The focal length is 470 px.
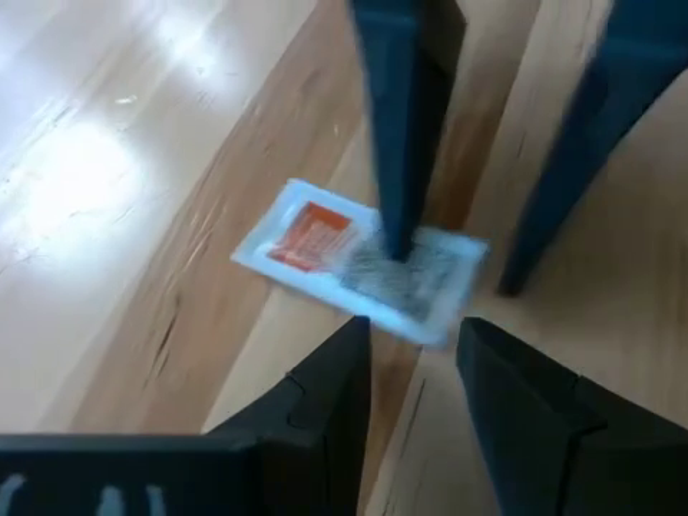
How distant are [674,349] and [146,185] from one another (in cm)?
14.8

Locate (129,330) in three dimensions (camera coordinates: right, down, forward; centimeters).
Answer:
(-5.6, 1.9, 12.6)

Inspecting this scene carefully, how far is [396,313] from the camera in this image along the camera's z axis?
0.360 ft

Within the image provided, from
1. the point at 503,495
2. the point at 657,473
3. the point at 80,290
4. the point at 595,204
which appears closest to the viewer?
the point at 657,473

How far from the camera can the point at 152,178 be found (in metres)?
0.15

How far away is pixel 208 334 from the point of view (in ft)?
0.39

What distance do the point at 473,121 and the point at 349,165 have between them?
0.04 metres

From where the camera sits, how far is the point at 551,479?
62mm

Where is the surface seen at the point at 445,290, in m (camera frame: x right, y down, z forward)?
(0.024, 0.008, 0.110)

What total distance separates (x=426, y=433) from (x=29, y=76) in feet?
0.68

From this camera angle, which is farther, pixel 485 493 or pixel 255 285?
pixel 255 285

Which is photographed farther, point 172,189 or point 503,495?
point 172,189

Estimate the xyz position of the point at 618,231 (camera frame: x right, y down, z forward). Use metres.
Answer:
(0.066, -0.006, 0.106)

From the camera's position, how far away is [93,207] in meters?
0.15

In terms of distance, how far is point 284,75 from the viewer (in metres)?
0.16

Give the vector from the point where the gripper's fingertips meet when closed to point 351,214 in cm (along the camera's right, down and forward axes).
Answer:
(-1.7, -3.2, 1.9)

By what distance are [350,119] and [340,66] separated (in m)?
0.03

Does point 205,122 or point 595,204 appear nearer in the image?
point 595,204

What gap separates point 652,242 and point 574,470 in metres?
0.07

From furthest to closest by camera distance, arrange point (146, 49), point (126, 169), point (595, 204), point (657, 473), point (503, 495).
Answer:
point (146, 49), point (126, 169), point (595, 204), point (503, 495), point (657, 473)

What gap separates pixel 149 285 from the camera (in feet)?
0.43

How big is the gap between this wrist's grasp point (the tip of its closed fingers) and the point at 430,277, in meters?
0.02

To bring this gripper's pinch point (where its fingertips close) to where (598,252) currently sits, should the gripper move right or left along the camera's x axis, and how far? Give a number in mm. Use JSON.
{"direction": "right", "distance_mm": 41}

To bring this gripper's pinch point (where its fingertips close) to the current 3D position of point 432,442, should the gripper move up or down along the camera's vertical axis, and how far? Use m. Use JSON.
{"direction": "down", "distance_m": 0.018}

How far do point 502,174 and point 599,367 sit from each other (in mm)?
56

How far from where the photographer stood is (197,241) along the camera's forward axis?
0.14m

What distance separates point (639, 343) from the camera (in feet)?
0.29
